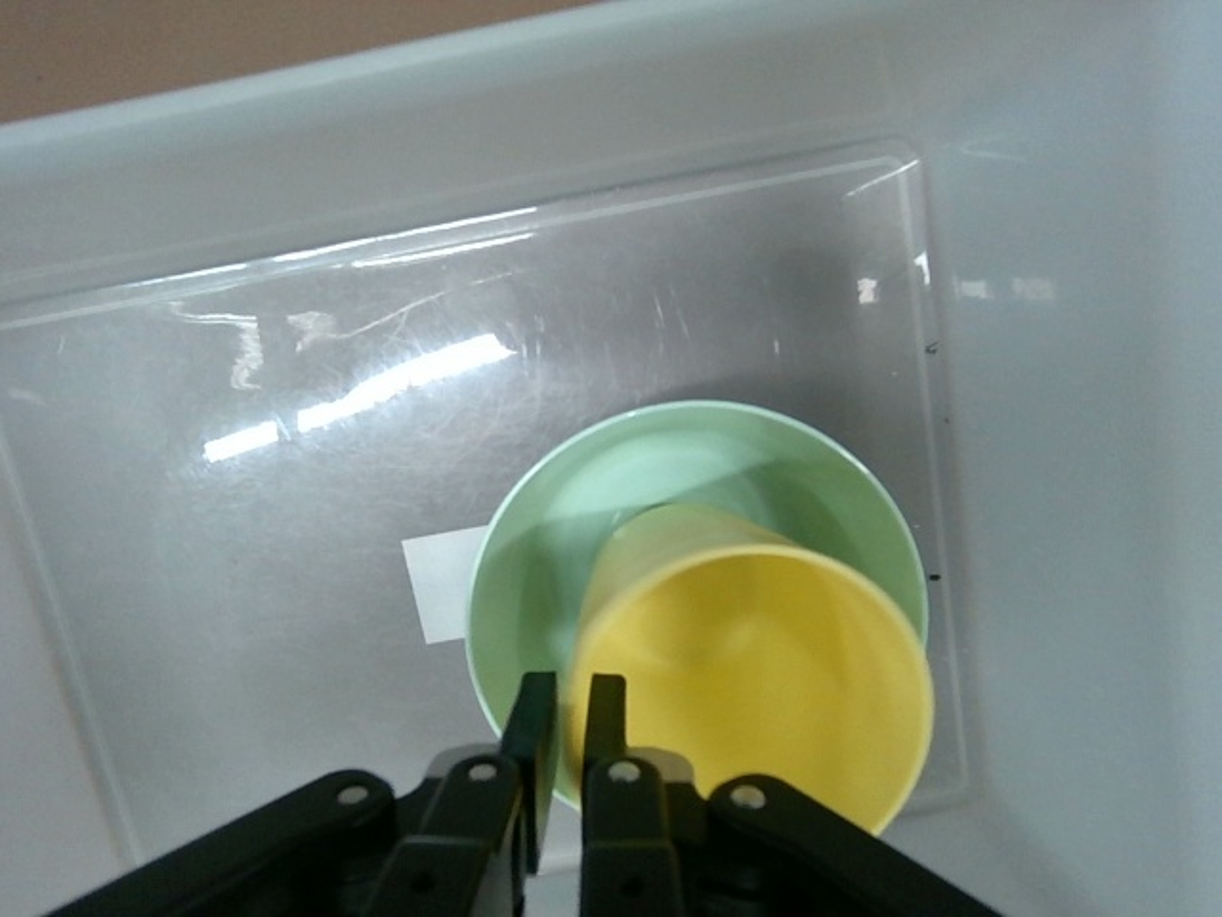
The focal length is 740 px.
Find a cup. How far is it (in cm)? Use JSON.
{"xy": [766, 660], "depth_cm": 21.3}
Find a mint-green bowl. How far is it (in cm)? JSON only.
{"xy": [745, 459], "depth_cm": 22.6}
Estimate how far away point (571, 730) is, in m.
0.15
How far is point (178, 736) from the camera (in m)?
0.25
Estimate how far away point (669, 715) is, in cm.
21.2
